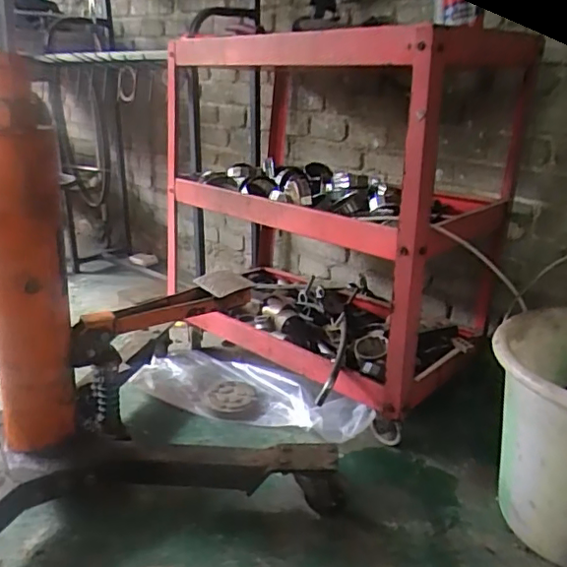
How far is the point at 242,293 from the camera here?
1.016 metres

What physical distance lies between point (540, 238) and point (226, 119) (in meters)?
1.012

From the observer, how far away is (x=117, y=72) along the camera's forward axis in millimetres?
1476

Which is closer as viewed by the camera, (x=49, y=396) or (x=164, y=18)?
(x=49, y=396)

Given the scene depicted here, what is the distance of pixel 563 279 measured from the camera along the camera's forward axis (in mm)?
1075

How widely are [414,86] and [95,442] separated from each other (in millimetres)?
764

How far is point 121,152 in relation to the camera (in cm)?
206.6

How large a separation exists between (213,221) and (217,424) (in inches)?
30.46

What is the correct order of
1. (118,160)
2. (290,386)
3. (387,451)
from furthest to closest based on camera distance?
1. (118,160)
2. (290,386)
3. (387,451)

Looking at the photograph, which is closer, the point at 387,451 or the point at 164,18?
the point at 387,451

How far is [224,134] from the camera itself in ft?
5.698

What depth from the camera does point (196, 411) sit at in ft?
3.823

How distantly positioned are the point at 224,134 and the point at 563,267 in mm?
1078

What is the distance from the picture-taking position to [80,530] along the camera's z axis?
866 millimetres

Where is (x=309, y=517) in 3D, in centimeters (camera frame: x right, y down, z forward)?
(4.2, 37.5, 89.0)

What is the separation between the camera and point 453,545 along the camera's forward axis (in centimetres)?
84.2

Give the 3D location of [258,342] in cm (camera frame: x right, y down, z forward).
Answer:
(-5.5, 12.8, 121.4)

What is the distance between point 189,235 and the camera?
6.149 ft

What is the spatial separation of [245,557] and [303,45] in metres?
0.822

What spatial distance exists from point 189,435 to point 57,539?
1.047 feet

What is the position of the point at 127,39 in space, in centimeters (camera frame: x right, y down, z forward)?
(-56.8, -88.8, 202.4)

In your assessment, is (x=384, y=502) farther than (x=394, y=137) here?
No

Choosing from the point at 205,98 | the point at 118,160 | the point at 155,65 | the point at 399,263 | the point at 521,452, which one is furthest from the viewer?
the point at 118,160
